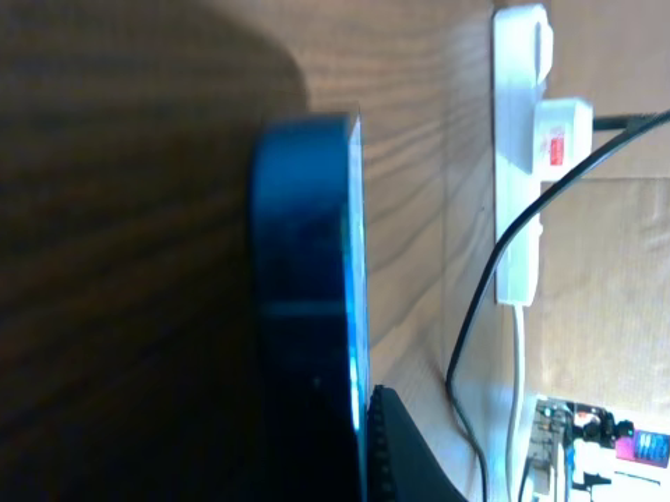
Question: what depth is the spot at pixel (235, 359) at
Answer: The spot at pixel (235, 359) sits about 3.6 inches away.

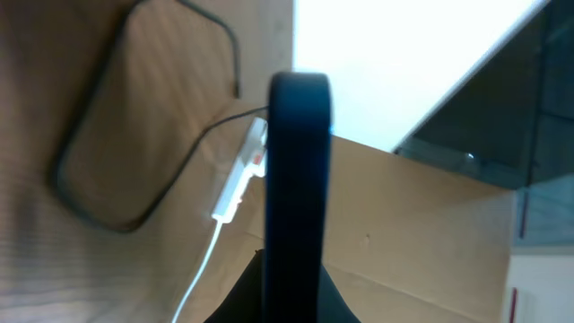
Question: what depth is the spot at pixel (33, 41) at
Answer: The spot at pixel (33, 41) sits about 5.5 inches away.

